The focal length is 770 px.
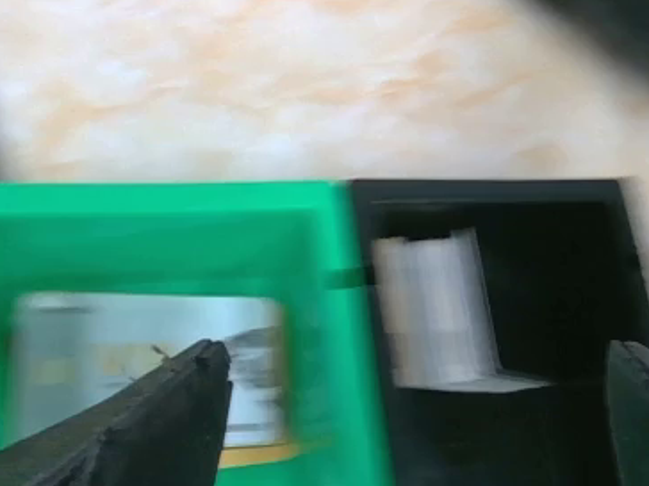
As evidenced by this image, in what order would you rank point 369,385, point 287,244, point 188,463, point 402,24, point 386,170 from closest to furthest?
point 188,463 < point 369,385 < point 287,244 < point 386,170 < point 402,24

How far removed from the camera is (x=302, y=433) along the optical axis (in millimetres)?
278

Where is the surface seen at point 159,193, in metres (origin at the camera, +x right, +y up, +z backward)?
(-0.049, 0.015, -0.242)

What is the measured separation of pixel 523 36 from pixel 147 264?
0.244m

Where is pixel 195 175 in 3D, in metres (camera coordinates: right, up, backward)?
(-0.053, 0.028, -0.334)

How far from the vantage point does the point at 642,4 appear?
354 mm

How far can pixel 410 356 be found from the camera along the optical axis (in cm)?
26.3

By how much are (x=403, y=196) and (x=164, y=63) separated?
14.2 centimetres

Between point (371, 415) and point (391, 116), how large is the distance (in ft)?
0.574

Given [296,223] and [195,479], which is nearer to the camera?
[195,479]

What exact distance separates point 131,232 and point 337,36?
172 millimetres

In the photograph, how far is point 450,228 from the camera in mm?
279

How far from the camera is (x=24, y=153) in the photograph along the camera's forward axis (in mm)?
319

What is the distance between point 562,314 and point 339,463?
5.18 inches

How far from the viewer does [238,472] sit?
297mm

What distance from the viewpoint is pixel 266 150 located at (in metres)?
0.346

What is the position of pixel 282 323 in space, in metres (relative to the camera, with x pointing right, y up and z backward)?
(-0.015, -0.030, -0.290)

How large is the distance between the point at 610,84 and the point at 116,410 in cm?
37.2

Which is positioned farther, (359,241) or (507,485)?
(507,485)

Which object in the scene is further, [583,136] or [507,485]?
[583,136]

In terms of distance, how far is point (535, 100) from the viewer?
15.55 inches

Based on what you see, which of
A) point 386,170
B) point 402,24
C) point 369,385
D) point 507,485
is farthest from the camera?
point 402,24

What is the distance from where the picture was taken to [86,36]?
1.123 ft
